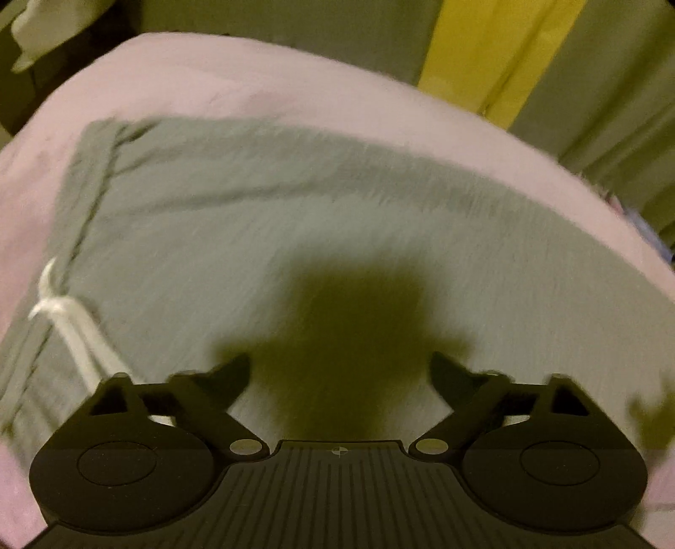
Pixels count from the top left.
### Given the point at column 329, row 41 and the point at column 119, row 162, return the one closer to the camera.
point at column 119, row 162

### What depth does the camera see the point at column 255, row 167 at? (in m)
0.220

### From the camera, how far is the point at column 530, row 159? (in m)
0.300

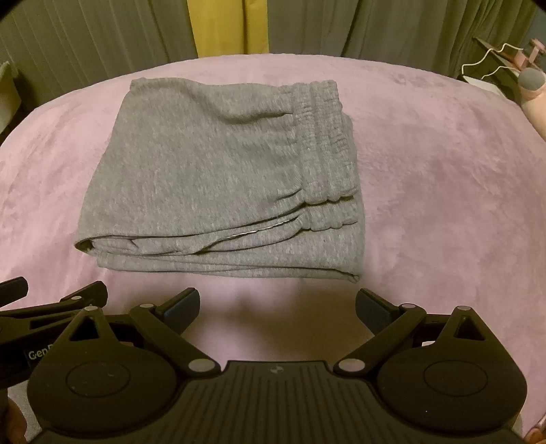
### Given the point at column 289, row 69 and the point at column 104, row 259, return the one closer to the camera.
point at column 104, row 259

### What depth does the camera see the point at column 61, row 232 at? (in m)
0.232

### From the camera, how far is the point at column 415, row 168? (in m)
0.273

